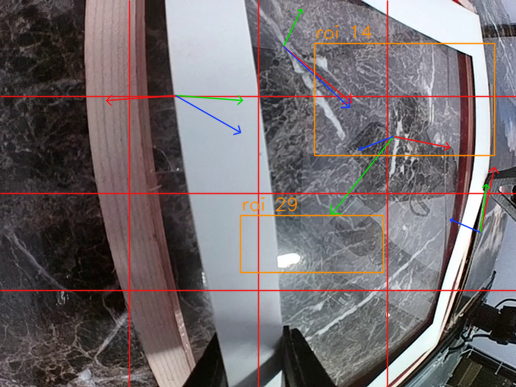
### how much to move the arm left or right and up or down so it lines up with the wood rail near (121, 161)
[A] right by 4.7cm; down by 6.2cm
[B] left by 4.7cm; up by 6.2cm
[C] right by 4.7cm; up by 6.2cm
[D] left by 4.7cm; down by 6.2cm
[B]

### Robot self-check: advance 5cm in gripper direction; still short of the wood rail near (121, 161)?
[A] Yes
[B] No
[B]

